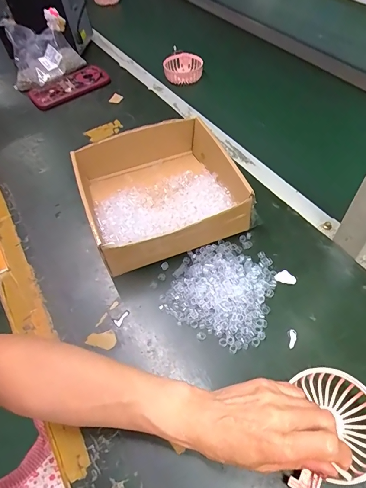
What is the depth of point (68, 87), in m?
0.71
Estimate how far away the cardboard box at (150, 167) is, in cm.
48.3
